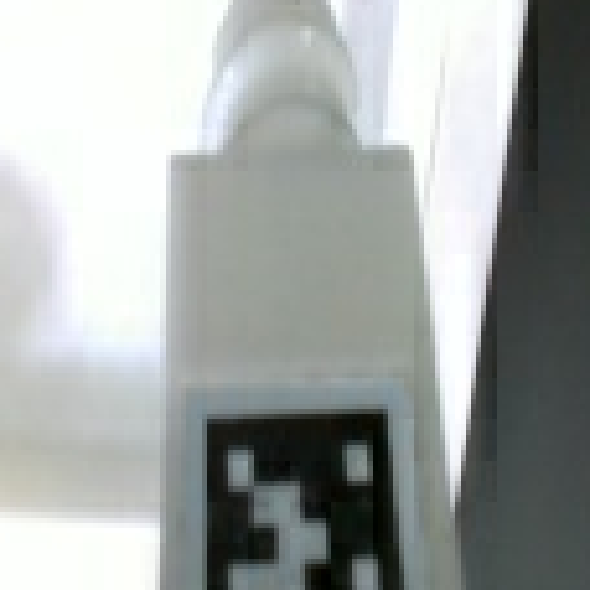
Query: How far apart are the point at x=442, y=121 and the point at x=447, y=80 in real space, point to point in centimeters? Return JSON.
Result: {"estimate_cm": 0.7}
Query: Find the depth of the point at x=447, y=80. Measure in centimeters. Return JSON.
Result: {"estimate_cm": 22.2}
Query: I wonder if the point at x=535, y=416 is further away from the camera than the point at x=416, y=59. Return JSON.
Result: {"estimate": true}
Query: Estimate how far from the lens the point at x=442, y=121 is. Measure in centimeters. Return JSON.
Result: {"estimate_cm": 22.5}
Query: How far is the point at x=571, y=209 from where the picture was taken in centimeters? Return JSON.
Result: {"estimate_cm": 26.9}
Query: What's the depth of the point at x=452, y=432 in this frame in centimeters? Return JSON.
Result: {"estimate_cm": 25.1}
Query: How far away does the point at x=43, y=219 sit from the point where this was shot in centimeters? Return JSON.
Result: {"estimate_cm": 23.8}
